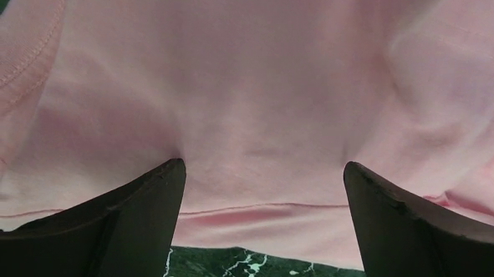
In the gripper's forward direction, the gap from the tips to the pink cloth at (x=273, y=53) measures 0.9 in.
